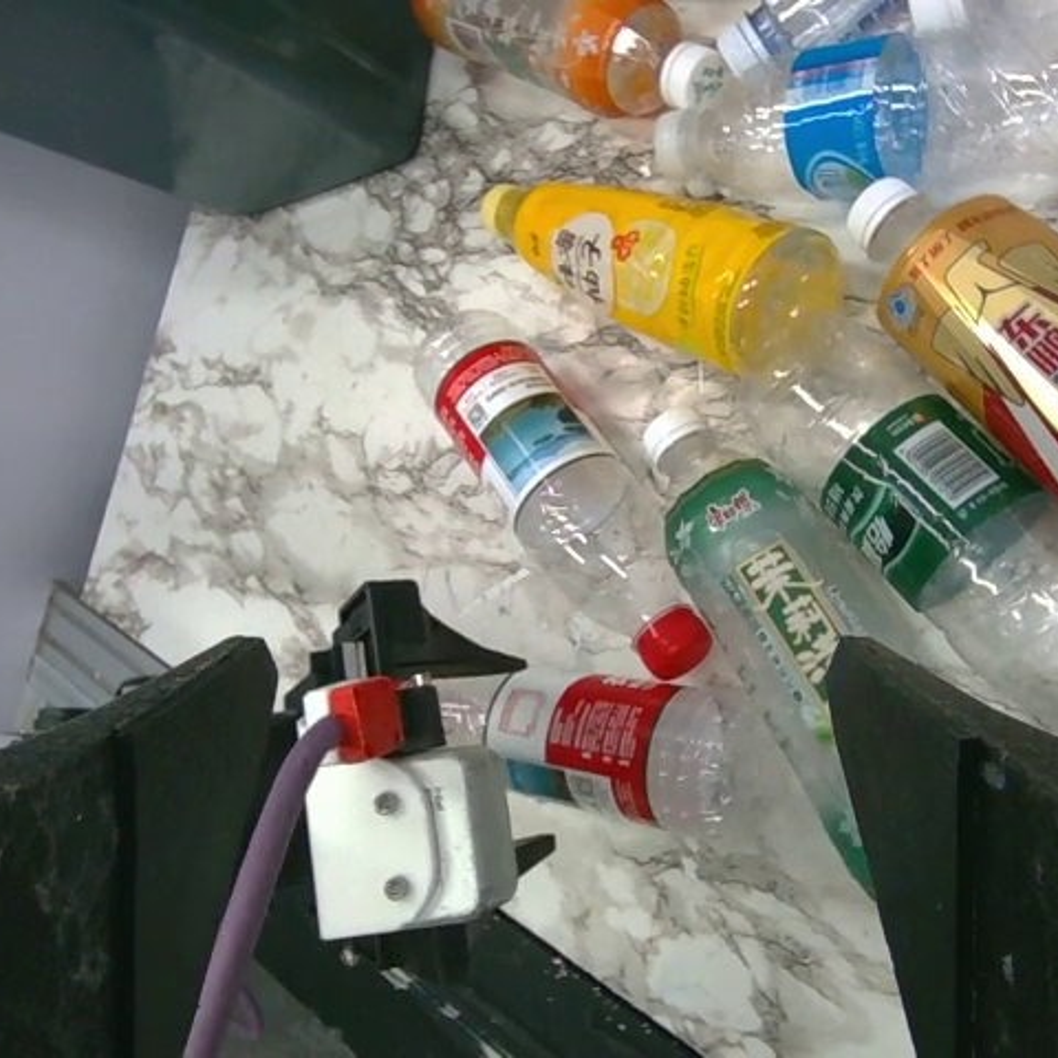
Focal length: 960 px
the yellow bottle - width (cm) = 5.9
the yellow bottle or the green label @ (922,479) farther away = yellow bottle
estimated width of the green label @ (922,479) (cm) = 6.1
